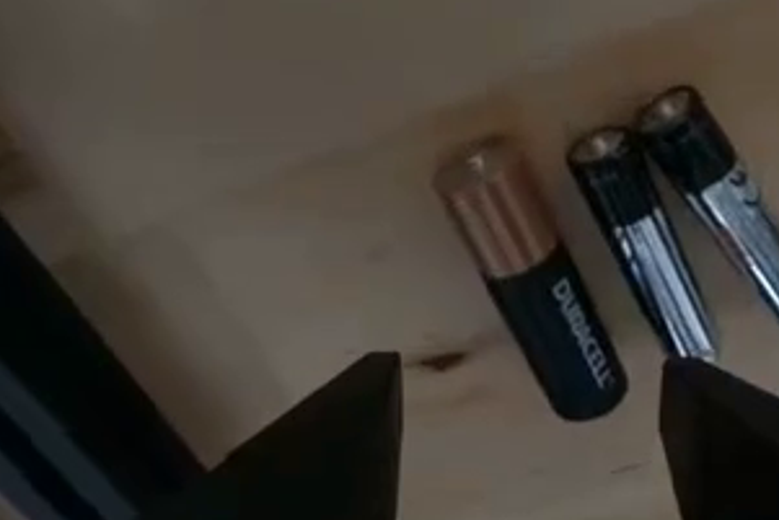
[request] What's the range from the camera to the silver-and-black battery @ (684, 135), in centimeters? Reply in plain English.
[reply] 12.0 centimeters or so.
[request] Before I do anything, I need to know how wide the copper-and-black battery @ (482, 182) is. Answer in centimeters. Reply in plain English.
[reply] roughly 1.4 centimeters
